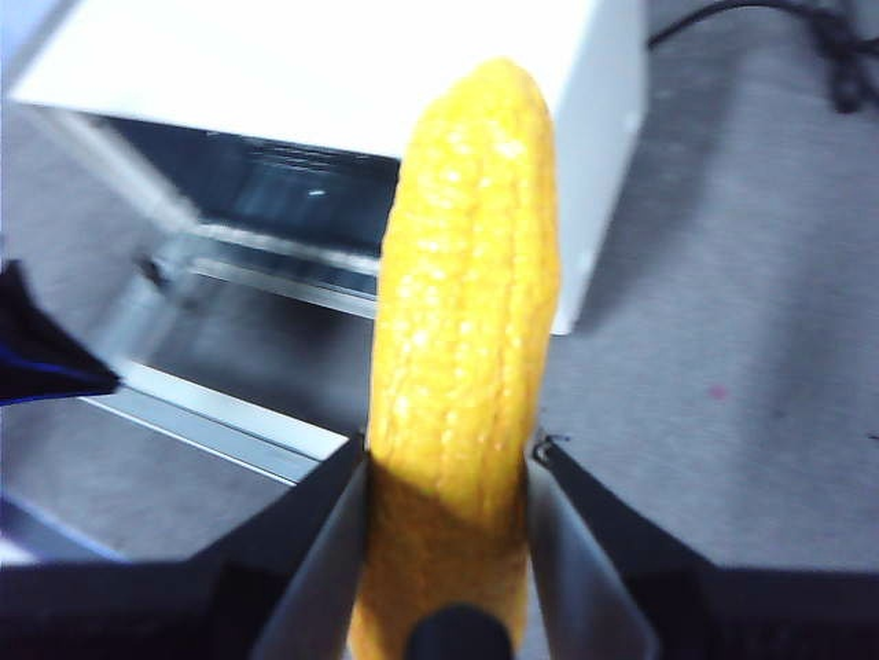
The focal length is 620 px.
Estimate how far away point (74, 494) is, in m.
0.504
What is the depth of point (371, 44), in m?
0.338
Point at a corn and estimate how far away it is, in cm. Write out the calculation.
Location: (467, 304)
Edges: (373, 353), (542, 368)
Span in pixels = sqrt((542 - 373)**2 + (368 - 353)**2) = 170 px
Real span ~ 3.1 cm
Distance = focal length * real span / span in pixels = 620 * 3.1 / 170 = 11.3 cm
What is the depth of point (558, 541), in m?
0.101
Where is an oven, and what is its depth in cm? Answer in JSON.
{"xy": [414, 83], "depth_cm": 31.6}
